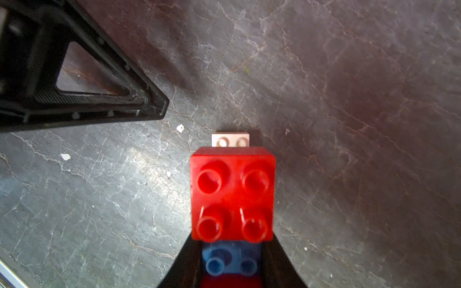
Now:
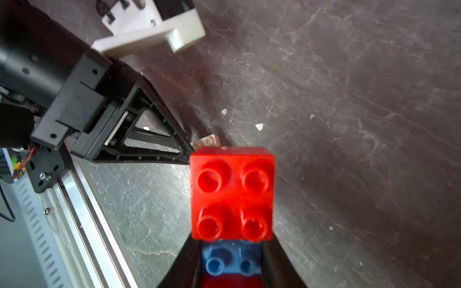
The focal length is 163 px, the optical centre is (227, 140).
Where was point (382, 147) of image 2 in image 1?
[355, 162]
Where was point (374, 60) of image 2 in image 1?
[353, 63]
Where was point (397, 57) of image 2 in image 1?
[375, 61]
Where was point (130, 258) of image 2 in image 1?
out of view
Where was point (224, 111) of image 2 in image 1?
[180, 127]
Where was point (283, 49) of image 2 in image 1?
[252, 41]
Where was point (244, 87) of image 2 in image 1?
[204, 94]
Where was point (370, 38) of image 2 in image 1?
[350, 35]
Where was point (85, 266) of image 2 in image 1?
out of view
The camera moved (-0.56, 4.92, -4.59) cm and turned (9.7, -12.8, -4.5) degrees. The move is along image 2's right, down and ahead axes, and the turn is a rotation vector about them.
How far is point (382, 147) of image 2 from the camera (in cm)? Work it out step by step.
Match in image 1: (355, 162)
Lens distortion: small
Without the rotation = (355, 162) rotated by (-9.7, 12.8, 4.5) degrees = (433, 216)
Disparity in y = 216 - 147 = 69 px
Pixels from centre = 216 - 140 = 76 px
Depth = (focal length * move down - pixels from centre * move ahead) / disparity = (163 * 4.92 - 76 * (-4.59)) / 69 = (801.96 - (-348.84)) / 69 = 1150.8 / 69 = 16.7 cm
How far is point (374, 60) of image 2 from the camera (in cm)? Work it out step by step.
Match in image 1: (353, 63)
Lens distortion: small, but non-square pixels can throw off triangulation
Estimated depth: about 17.9 cm
